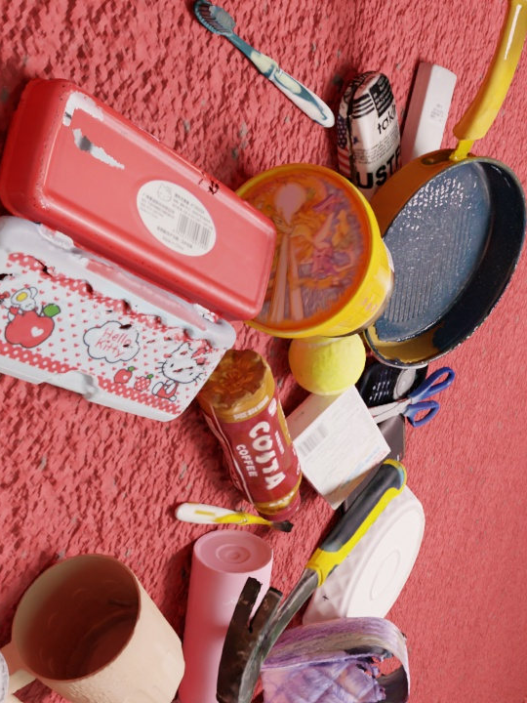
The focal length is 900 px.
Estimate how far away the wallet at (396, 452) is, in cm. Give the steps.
Edges: (385, 420), (343, 513)
Real size ≈ 11.1 cm
Apparent size = sqrt((385 - 343)^2 + (513 - 420)^2) = 102 px
Depth = focal length * real size / apparent size = 900 * 11.1 / 102 = 97.9 cm
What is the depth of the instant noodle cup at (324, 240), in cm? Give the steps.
Edges: (310, 164), (310, 337)
Real size ≈ 12.6 cm
Apparent size = 337 - 164 = 173 px
Depth = focal length * real size / apparent size = 900 * 12.6 / 173 = 65.5 cm
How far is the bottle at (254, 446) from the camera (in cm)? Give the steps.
Edges: (226, 351), (283, 520)
Real size ≈ 14.0 cm
Apparent size = sqrt((283 - 226)^2 + (520 - 351)^2) = 178 px
Depth = focal length * real size / apparent size = 900 * 14.0 / 178 = 70.8 cm
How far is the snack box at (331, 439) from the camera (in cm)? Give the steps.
Edges: (309, 395), (361, 482)
Real size ≈ 9.6 cm
Apparent size = sqrt((361 - 309)^2 + (482 - 395)^2) = 101 px
Depth = focal length * real size / apparent size = 900 * 9.6 / 101 = 85.5 cm
